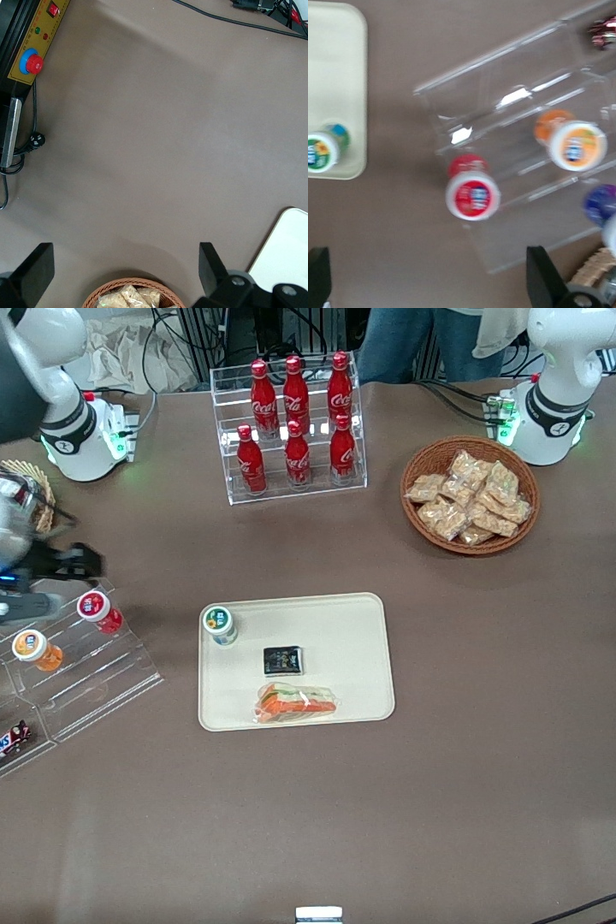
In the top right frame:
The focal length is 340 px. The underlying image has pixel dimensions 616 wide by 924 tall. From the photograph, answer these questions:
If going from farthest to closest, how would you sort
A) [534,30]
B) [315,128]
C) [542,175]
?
[542,175], [315,128], [534,30]

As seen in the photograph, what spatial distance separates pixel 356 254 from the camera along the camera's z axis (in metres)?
0.585

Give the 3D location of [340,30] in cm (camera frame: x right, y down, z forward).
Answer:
(-17.7, -18.0, 47.0)

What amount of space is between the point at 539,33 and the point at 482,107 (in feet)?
0.450

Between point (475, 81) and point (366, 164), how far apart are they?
0.714 ft

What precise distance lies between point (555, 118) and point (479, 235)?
0.265 meters

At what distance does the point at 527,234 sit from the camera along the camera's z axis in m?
0.580

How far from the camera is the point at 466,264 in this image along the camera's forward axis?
59.8 cm

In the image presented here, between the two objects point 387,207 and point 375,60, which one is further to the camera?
point 387,207

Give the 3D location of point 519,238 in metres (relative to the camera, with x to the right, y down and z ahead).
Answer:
(0.097, 0.143, 0.582)

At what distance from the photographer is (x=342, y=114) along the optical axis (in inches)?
20.02

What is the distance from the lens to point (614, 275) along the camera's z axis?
0.540 m

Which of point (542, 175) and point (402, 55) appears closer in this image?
point (402, 55)

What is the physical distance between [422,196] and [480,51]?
0.817ft

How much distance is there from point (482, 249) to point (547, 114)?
0.911 feet

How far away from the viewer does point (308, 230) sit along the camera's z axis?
0.568m

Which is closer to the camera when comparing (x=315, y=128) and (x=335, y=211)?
(x=315, y=128)

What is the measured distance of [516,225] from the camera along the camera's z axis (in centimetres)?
57.4

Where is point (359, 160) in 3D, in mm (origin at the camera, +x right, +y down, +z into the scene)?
(-164, 9, 530)

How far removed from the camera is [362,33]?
1.551 feet

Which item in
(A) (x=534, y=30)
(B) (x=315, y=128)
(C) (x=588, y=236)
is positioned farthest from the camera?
(C) (x=588, y=236)

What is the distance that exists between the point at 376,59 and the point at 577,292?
0.454 metres

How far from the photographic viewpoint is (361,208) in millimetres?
559
